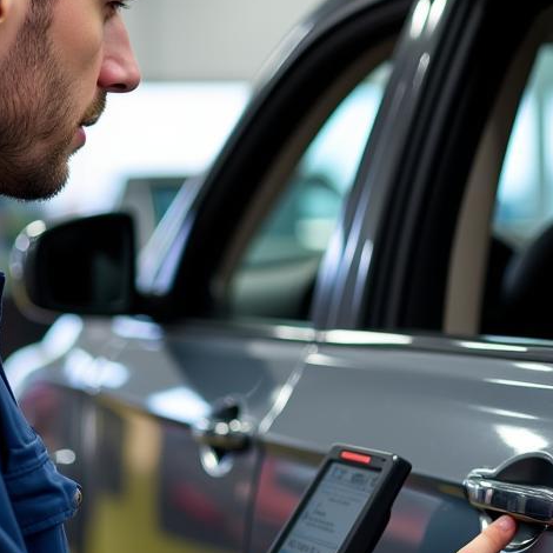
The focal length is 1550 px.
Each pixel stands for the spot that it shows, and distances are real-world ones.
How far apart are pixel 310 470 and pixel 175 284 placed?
0.94 metres

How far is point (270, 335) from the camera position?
232cm

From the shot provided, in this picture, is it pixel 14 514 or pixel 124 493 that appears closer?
pixel 14 514

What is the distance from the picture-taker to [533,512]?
4.53ft

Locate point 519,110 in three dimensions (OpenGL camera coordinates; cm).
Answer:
(34, 23, -216)

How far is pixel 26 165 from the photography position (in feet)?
4.38

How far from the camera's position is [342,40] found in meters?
2.46

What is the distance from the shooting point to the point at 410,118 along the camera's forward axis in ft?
6.87

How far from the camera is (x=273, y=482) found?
197 cm

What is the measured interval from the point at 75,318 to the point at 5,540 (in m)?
2.43

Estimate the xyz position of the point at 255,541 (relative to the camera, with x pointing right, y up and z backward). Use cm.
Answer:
(-3, -34, -200)

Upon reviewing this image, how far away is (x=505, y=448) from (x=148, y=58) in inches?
509

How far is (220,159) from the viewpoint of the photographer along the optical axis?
2.72 m

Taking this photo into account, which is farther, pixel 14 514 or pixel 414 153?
pixel 414 153

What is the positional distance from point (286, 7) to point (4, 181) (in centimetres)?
1327

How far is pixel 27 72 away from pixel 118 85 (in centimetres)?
17

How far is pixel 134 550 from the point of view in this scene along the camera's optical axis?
2489 mm

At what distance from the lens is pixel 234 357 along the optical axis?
7.73 ft

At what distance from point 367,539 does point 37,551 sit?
1.46 feet

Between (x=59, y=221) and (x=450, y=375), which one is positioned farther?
(x=59, y=221)

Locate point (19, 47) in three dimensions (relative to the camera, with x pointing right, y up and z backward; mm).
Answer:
(-208, 185, -1264)

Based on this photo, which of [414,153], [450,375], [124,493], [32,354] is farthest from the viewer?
[32,354]

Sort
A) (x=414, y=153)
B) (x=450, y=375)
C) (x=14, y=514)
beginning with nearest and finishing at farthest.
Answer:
(x=14, y=514) → (x=450, y=375) → (x=414, y=153)
